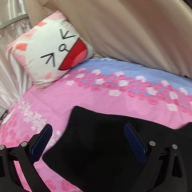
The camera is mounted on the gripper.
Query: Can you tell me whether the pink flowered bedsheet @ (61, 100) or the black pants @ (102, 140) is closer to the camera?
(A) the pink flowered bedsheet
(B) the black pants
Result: B
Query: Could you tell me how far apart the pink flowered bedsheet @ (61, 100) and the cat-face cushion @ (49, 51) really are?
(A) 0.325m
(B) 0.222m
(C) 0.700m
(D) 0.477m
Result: B
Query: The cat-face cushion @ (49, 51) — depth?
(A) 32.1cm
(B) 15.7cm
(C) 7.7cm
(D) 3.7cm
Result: A
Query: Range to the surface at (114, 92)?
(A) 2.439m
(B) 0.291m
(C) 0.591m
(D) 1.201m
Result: B
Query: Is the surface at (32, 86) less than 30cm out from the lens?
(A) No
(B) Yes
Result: A
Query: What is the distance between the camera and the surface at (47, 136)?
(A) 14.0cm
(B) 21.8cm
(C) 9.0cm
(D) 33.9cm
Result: C
